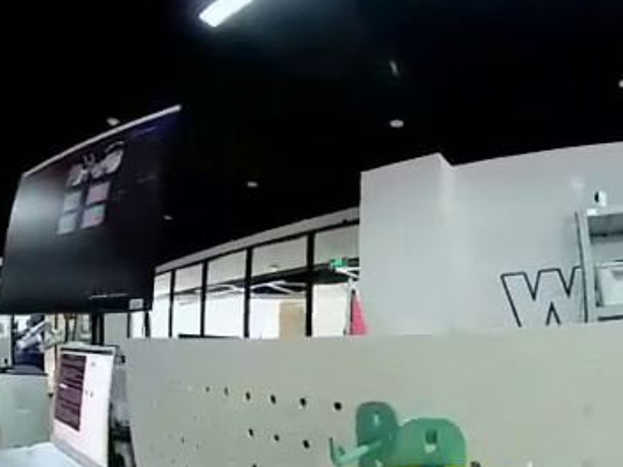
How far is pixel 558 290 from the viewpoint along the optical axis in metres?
2.057

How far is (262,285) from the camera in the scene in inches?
175.81

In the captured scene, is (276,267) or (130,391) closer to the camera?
(130,391)

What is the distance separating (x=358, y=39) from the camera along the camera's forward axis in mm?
2169

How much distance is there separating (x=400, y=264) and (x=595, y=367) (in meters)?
2.636

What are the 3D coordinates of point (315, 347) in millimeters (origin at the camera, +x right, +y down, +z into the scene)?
(1, 65, 208)

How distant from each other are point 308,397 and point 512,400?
11.7cm

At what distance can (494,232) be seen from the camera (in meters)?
2.457

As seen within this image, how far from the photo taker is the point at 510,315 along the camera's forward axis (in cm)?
221.9

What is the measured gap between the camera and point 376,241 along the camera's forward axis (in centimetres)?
287.4

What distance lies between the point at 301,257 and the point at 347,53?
237.5 cm

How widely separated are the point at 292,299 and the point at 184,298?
2256mm

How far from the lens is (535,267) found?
219.3 cm

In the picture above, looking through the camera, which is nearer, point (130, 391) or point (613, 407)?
point (613, 407)

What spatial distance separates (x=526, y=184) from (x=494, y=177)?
26.1cm

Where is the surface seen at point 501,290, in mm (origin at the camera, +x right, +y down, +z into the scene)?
(1297, 381, 2305)

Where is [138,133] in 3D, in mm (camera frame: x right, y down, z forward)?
(-344, -198, 656)

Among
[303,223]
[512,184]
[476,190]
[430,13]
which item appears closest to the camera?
[430,13]

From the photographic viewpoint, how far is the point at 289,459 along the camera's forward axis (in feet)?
0.671

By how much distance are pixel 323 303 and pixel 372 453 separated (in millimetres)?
3726

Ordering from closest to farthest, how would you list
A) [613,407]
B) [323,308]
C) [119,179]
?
1. [613,407]
2. [119,179]
3. [323,308]

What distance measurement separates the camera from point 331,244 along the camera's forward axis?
3.897 metres
